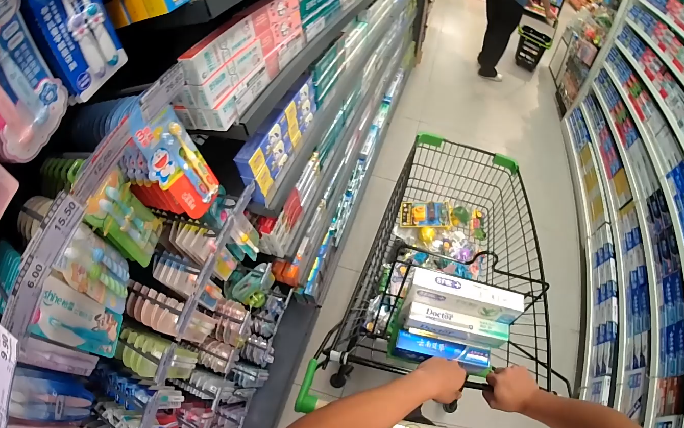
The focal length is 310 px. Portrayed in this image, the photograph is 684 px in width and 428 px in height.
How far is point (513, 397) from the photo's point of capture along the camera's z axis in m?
0.409

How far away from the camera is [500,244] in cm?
92.9

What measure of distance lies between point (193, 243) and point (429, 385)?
1.619 feet

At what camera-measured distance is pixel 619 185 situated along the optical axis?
125.3 centimetres

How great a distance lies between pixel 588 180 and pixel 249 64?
2077 millimetres

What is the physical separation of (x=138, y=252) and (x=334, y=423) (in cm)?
38.3

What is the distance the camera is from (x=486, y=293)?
564mm

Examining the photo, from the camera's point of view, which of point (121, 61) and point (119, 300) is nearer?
point (121, 61)

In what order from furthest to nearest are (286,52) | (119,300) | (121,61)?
(286,52) > (119,300) > (121,61)

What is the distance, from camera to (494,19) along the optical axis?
1.873 meters

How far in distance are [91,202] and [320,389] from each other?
3.821 feet

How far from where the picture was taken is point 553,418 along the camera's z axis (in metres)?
0.313

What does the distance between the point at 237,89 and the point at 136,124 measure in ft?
0.583

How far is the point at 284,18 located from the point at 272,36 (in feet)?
0.168

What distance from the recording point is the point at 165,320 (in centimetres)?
48.1

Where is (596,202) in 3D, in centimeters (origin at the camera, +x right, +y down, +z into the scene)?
(153.2, -13.8, 143.4)

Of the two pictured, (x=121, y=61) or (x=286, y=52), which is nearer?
(x=121, y=61)

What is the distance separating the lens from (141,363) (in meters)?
0.420

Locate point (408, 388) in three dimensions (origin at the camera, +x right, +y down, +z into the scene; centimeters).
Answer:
(9.8, 25.2, 39.9)

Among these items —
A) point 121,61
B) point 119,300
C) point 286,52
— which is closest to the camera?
point 121,61

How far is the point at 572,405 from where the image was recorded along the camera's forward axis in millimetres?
287

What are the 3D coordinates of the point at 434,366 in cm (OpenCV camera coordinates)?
(14.8, 24.0, 44.0)

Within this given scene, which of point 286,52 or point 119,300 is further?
point 286,52
